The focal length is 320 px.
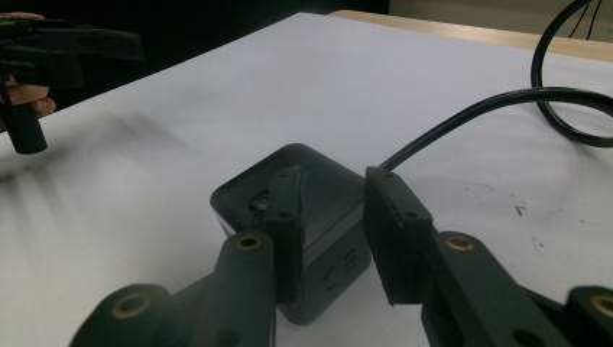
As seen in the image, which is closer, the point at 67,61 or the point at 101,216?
the point at 67,61

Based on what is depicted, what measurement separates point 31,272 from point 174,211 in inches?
3.85

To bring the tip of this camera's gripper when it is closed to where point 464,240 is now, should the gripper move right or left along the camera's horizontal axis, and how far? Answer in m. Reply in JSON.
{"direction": "right", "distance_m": 0.026}

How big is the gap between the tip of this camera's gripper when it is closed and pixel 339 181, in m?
0.035

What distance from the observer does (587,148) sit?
21.5 cm

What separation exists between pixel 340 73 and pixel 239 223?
0.927 ft

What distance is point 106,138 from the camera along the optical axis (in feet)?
1.108

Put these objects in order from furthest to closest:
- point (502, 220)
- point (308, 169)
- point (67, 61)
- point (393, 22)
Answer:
point (393, 22), point (67, 61), point (502, 220), point (308, 169)

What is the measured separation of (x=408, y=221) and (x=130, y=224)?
221 millimetres

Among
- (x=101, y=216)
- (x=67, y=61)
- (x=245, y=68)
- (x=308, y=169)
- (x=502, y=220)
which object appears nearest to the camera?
(x=308, y=169)

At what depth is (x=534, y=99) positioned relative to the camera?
6.26 inches

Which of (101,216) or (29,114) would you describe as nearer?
(101,216)

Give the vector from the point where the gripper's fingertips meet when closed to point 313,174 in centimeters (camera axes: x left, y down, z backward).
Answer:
(0.5, -0.6, -4.0)

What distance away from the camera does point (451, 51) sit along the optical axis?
1.189ft

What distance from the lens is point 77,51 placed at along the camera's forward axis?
280mm

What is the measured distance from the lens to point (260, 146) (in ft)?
0.911

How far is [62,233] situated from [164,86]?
250 millimetres

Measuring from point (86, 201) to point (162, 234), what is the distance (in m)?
0.095

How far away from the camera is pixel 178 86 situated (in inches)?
16.32

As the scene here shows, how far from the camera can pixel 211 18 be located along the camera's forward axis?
2.574 ft

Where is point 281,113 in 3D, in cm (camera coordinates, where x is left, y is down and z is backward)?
(2.5, -6.0, -31.7)

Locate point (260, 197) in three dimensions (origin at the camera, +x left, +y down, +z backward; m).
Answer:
(0.021, 0.011, -0.145)

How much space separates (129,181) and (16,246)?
0.285 ft

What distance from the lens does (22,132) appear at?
28.1 centimetres

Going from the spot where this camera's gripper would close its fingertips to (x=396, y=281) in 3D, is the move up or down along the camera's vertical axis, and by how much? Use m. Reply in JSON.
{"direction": "down", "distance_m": 0.019}

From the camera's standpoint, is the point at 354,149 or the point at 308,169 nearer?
the point at 308,169

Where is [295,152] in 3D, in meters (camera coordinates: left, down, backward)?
(0.005, -0.011, -0.168)
